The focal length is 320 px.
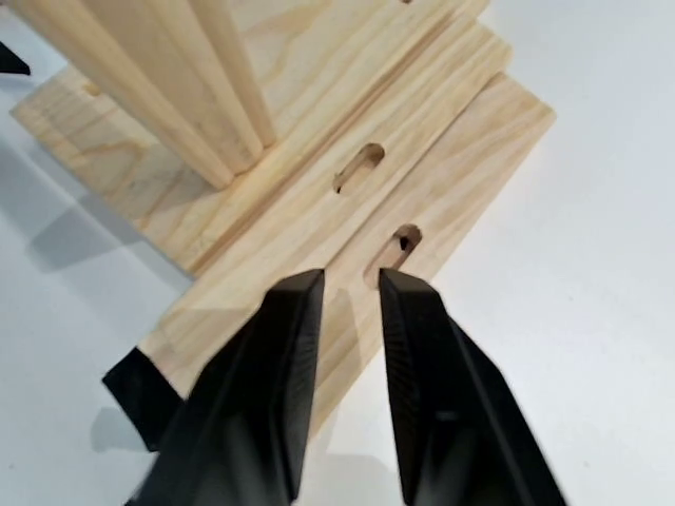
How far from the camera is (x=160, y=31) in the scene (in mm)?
79

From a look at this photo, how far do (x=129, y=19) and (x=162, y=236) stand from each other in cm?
7.6

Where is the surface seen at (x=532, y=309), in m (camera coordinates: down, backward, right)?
(0.017, -0.134, 0.079)

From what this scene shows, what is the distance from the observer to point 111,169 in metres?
0.14

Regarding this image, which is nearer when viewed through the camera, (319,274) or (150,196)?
(319,274)

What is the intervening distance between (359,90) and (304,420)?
13.7 centimetres

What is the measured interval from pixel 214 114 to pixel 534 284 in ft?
0.46

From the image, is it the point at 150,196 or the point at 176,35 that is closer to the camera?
the point at 176,35

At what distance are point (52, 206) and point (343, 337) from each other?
164mm

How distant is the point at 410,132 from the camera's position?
14.1cm

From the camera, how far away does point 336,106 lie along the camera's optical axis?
0.14 metres

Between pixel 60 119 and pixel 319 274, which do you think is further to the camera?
pixel 60 119

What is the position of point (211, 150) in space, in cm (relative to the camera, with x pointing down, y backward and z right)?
(-4.4, -11.8, -4.8)

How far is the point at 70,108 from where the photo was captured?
0.15m

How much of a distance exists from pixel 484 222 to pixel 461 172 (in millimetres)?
26

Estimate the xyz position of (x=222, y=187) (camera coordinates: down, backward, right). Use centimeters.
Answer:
(-3.4, -13.3, -5.0)

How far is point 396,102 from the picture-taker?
5.72 inches

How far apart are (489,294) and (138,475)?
6.21 inches

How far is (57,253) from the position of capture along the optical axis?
153 mm

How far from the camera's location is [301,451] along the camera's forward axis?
77mm

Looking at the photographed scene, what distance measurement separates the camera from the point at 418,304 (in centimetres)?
7.5
